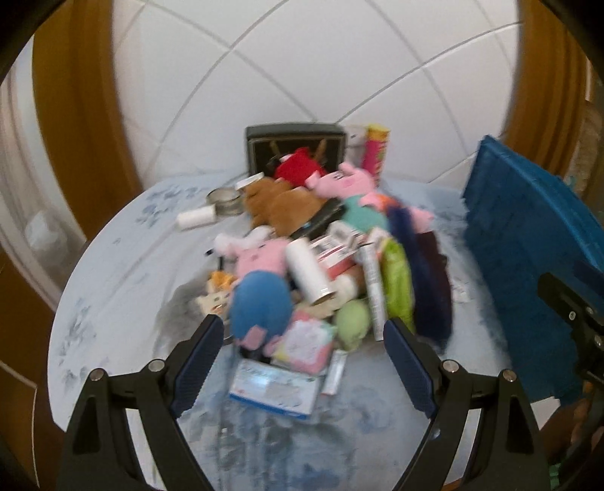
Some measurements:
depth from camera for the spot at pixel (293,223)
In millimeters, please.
I'd estimate 454 millimeters.
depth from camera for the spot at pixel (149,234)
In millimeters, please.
I'd estimate 527 millimeters.
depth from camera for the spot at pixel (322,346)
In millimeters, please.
I'd estimate 313 millimeters.
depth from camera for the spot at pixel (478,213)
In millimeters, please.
I'd estimate 424 millimeters.
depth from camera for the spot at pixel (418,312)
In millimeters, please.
I'd estimate 343 millimeters.
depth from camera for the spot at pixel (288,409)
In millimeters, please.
I'd estimate 270 millimeters.
